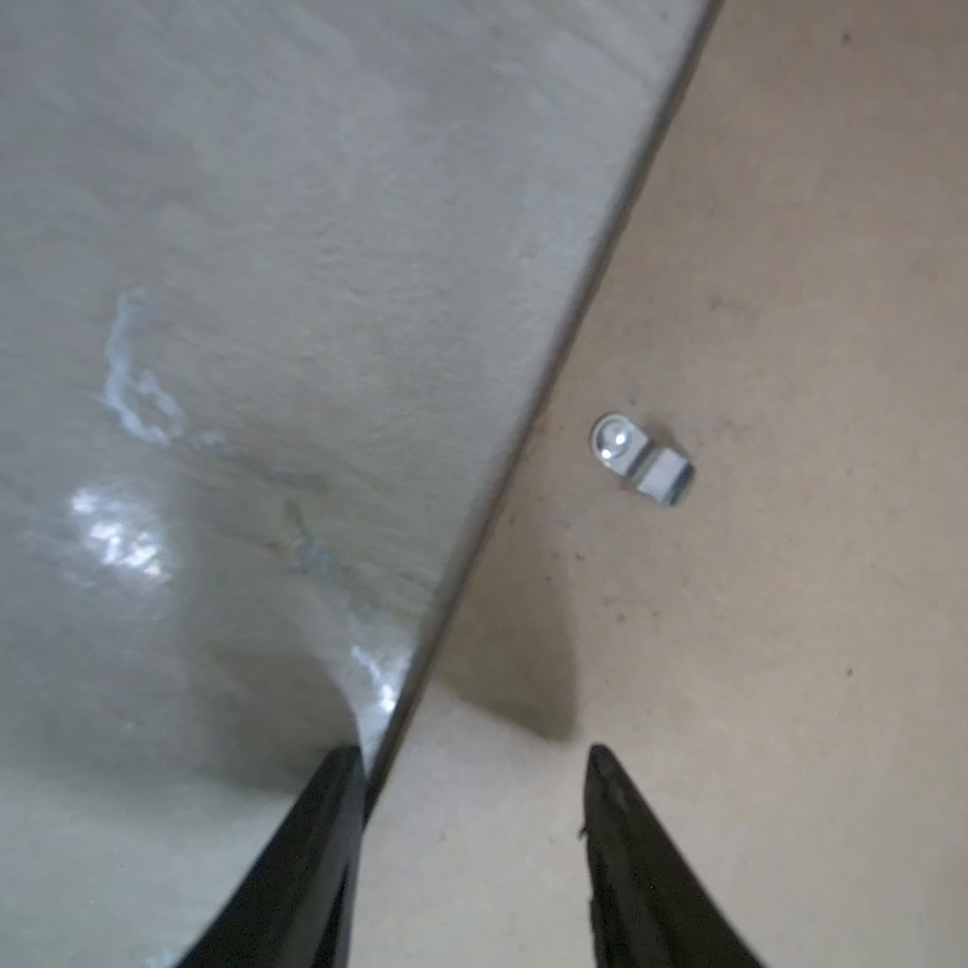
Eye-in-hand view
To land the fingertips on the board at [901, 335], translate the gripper 0.08 m to the right, 0.06 m up and 0.04 m forward.
